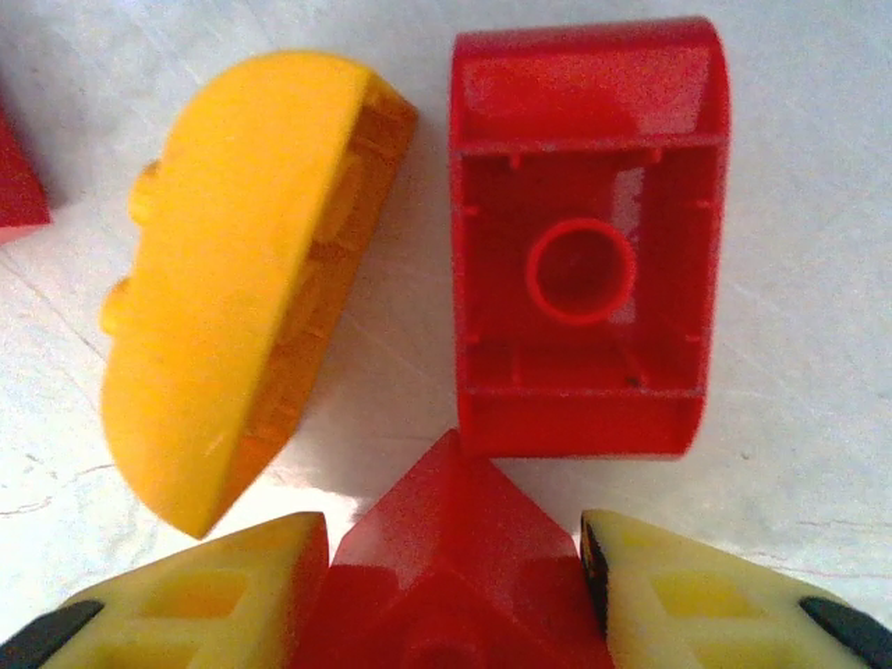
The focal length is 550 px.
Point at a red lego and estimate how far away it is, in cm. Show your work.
Position in the image: (590, 131)
Opposite edges: (453, 237), (718, 237)
Apparent size = 718 − 453 = 265 px
True size ≈ 3.1 cm
Depth = focal length × true size ÷ apparent size = 550 × 3.1 ÷ 265 = 6.4 cm
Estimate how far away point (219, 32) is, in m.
0.09
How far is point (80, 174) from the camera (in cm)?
9.4
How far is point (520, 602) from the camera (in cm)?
6.5
